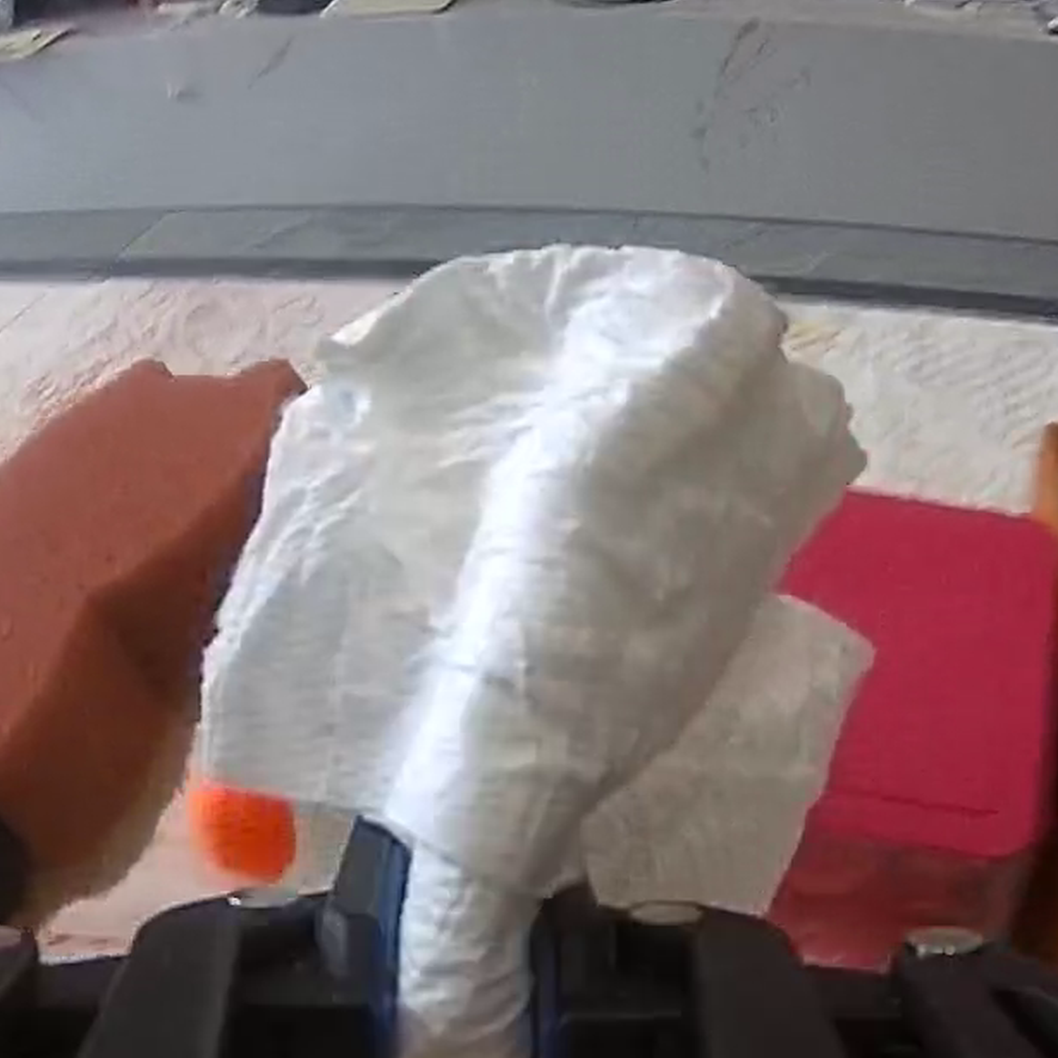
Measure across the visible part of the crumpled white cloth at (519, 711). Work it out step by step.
True span ≈ 6.4 cm
Edges: (202, 711), (845, 711)
Span in the image = 845 − 202 = 643 px
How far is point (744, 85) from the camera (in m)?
1.657
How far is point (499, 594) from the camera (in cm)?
10.3
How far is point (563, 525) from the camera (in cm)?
10.3
